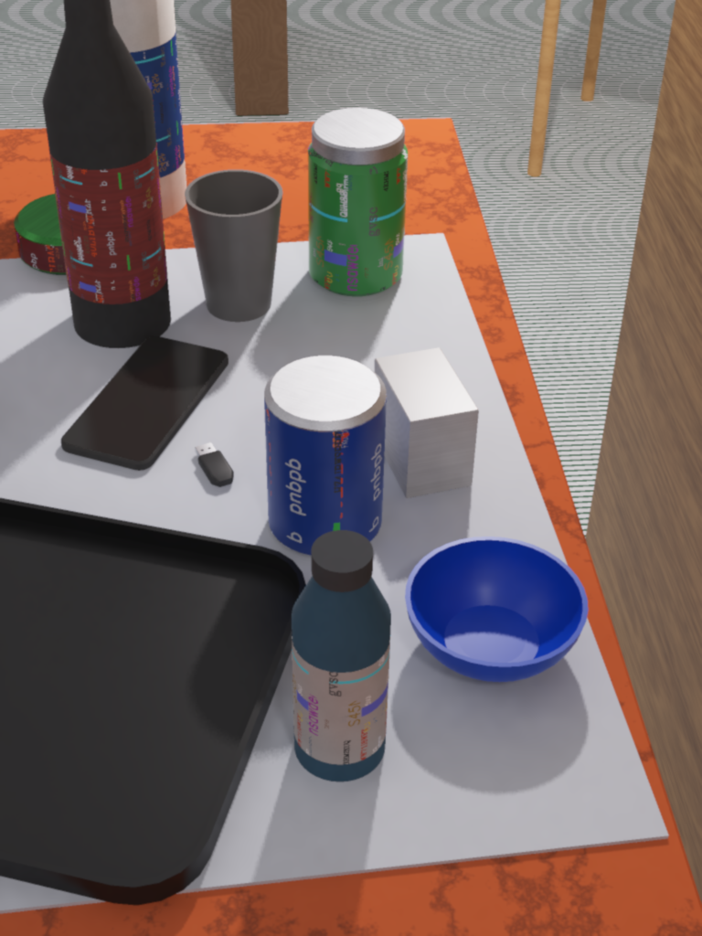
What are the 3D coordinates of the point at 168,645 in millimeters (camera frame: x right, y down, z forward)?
(-107, 105, 801)

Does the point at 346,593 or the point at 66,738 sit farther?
the point at 66,738

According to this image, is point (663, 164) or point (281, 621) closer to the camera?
point (281, 621)

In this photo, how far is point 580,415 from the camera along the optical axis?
209.8 centimetres

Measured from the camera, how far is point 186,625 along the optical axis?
0.814 meters

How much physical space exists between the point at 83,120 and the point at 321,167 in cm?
19.5

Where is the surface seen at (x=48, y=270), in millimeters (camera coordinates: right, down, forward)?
(-247, -162, 1113)

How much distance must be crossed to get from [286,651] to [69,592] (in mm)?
145

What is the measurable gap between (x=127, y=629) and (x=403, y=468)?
214 millimetres

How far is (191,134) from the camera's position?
4.345ft

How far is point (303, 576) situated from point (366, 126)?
1.290 ft

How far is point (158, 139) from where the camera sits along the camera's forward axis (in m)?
1.150

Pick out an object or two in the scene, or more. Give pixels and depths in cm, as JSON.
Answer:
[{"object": "bottle", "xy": [340, 661], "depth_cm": 67.0}, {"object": "phone", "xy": [145, 403], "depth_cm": 97.3}]

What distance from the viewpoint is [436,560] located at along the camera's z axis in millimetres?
816

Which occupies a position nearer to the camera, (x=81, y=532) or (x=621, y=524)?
(x=81, y=532)

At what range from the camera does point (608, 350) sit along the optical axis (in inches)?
87.96

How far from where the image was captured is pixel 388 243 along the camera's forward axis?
107.3 centimetres

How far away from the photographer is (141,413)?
96.4cm
